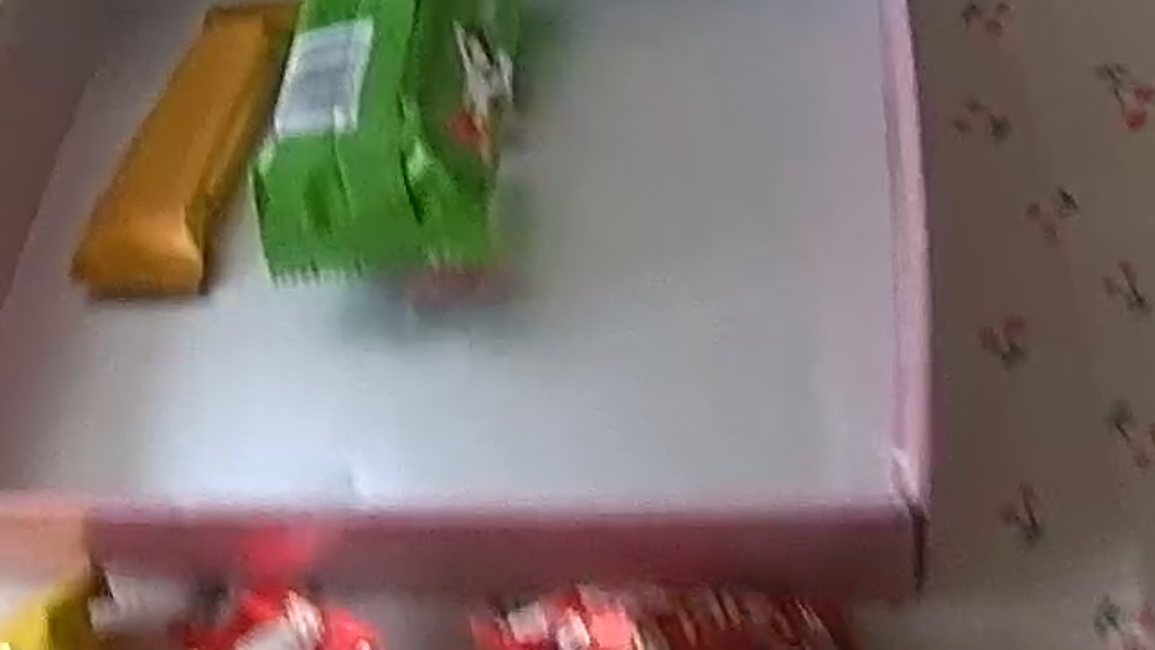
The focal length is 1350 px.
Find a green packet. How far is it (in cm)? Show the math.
Location: (399, 70)
Endpoints: (285, 76), (507, 105)
Size in the image = sqrt((507 - 285)**2 + (105 - 76)**2) = 224 px
Real size ~ 5.2 cm
Distance = focal length * real size / size in the image = 1350 * 5.2 / 224 = 31.3 cm
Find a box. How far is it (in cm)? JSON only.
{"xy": [688, 386], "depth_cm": 28.3}
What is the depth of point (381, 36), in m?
0.300
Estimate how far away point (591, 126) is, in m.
0.328
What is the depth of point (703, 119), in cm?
31.7
